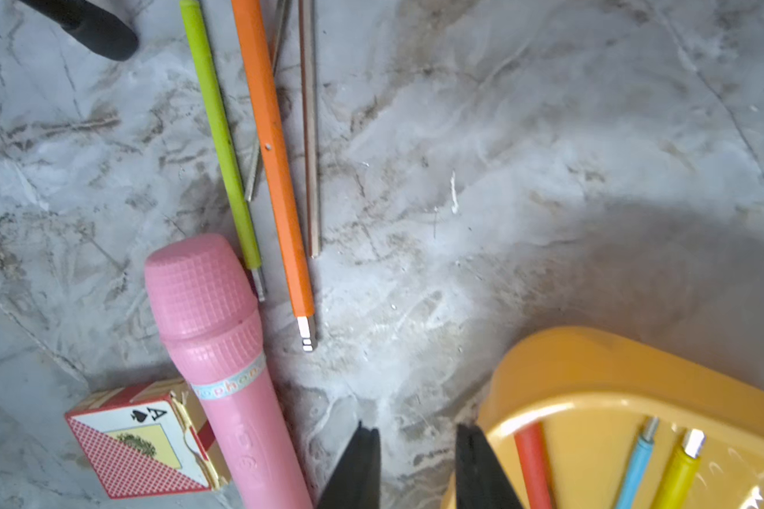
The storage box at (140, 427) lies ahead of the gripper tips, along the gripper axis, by 9.5 cm.
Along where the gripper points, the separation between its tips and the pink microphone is 8.2 cm.
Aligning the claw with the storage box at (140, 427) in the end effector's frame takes 17.0 cm to the left and 11.9 cm down.
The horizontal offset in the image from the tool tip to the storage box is 17.0 cm to the left.
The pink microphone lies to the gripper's left.
